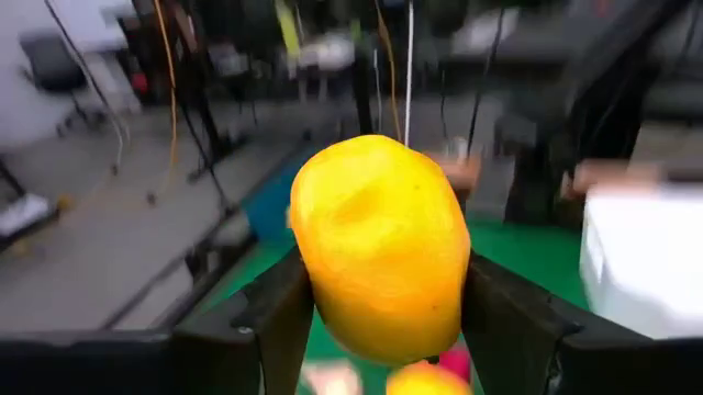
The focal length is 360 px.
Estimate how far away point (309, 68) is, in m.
1.72
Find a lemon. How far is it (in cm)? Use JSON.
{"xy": [378, 247], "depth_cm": 8.0}
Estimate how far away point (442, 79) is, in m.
0.79
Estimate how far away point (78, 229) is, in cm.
219.3
